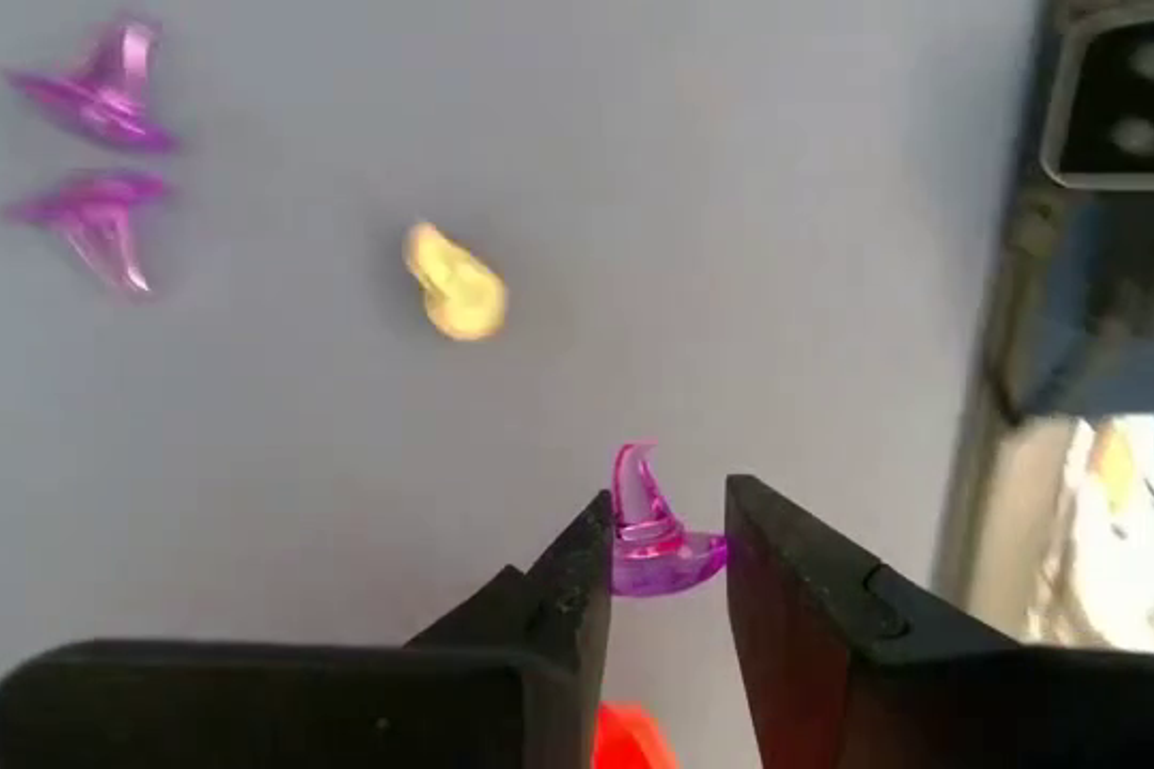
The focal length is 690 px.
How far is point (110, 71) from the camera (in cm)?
11.7
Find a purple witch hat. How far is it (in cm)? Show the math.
Position in the image: (86, 206)
Opposite edges: (77, 251), (131, 171)
Apparent span = √((131 - 77)² + (251 - 171)²) = 97 px
Actual span ≈ 1.7 cm
Depth = focal length × actual span / apparent span = 690 × 1.7 / 97 = 12.1 cm
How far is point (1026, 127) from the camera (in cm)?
20.4
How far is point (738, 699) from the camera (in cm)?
21.8
